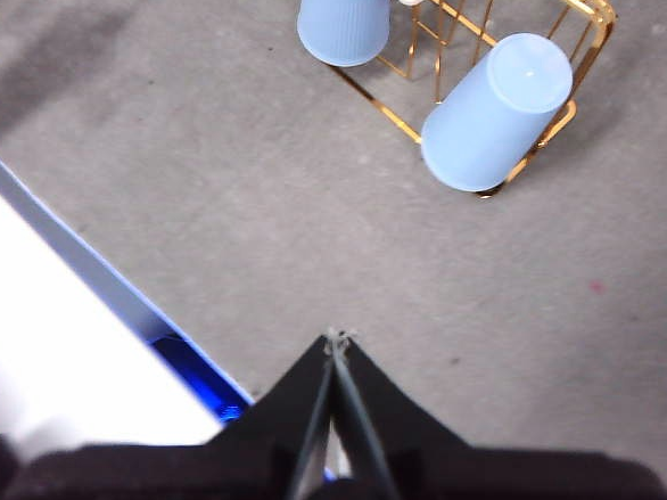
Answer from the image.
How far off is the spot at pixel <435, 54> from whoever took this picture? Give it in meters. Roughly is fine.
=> 0.50
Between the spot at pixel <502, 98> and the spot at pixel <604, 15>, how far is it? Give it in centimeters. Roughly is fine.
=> 8
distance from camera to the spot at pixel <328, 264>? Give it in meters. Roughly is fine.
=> 0.45
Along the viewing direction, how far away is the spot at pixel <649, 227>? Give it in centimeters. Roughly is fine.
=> 44
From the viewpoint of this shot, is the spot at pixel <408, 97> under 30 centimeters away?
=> no
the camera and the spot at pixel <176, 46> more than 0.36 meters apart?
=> yes
